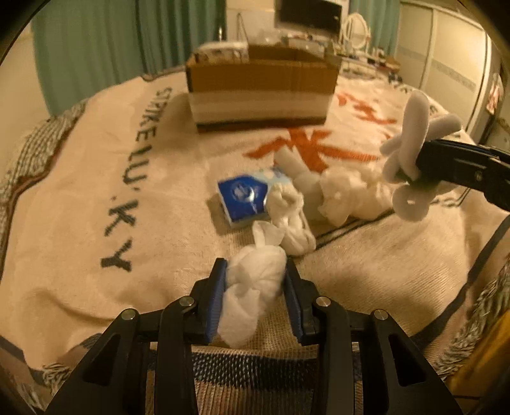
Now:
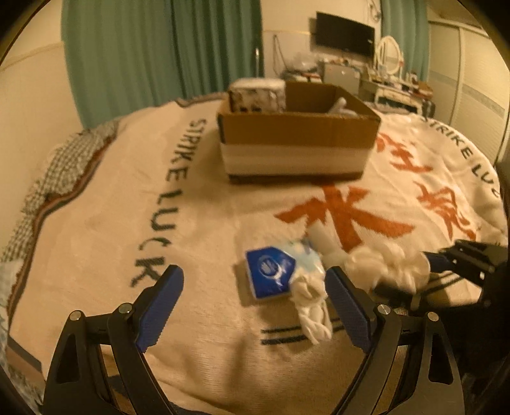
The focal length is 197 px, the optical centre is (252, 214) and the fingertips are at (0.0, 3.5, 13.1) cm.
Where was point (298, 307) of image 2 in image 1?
[276, 219]
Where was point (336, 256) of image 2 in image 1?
[307, 176]
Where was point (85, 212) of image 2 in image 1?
[56, 178]
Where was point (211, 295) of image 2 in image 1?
[186, 226]
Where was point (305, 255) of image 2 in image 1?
[276, 178]
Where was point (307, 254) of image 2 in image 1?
[278, 177]
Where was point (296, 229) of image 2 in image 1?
[264, 163]
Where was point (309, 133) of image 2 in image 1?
[271, 79]
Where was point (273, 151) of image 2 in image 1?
[238, 96]
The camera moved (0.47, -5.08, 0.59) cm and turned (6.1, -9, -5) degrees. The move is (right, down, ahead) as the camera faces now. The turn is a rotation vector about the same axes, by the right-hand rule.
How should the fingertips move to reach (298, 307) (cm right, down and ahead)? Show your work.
In image 1: (276, 219)
Lens distortion: too large to triangulate
Depth by eye ~ 14.0 cm
Right of the camera ~ 3.7 cm
Down from the camera ~ 7.3 cm
From the fingertips = (right, down, depth) - fingertips = (3.7, 7.3, 14.0) - (0.0, 3.5, 13.1) = (3.7, 3.8, 0.9) cm
Is that point where the fingertips would close? no
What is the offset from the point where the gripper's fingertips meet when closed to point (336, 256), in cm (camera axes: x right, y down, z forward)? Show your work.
In image 1: (307, 176)
Lens distortion: too large to triangulate
Depth by eye ~ 17.3 cm
Right of the camera ~ 8.0 cm
Down from the camera ~ 3.9 cm
From the fingertips = (right, down, depth) - fingertips = (8.0, 3.9, 17.3) - (0.0, 3.5, 13.1) = (8.0, 0.4, 4.2) cm
Is that point where the fingertips would close? no
